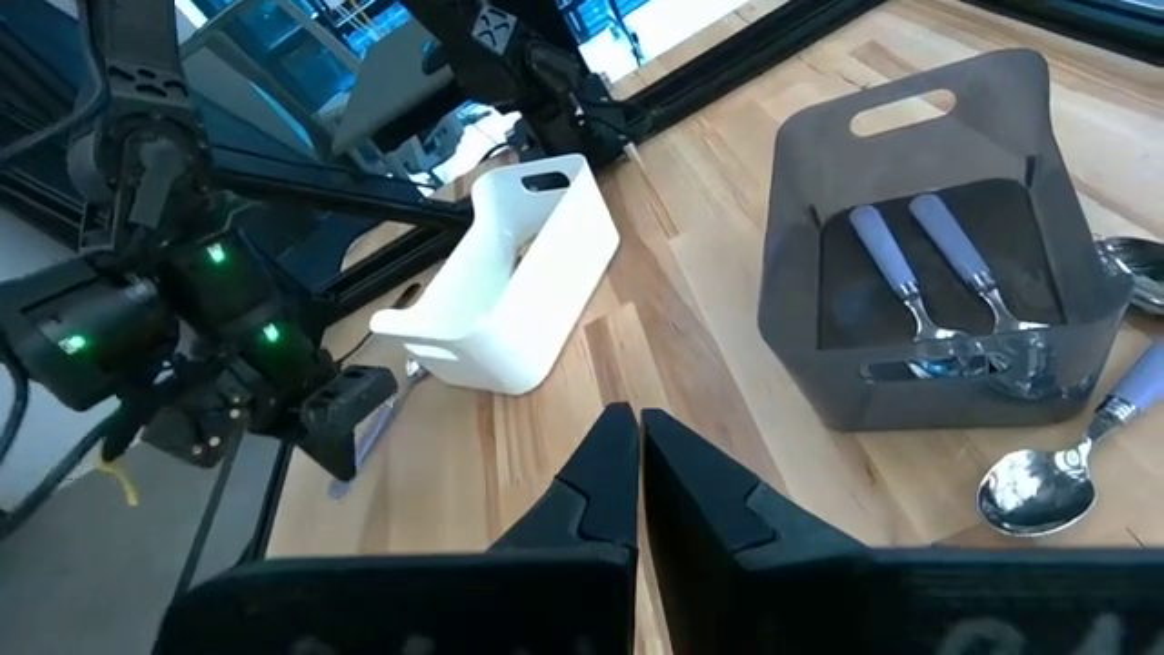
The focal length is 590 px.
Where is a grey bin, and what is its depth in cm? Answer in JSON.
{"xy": [979, 157], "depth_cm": 36.1}
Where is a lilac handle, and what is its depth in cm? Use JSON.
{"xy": [866, 219], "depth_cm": 38.6}
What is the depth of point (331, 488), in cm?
49.7
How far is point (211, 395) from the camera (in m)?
0.36
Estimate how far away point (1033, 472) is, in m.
0.25
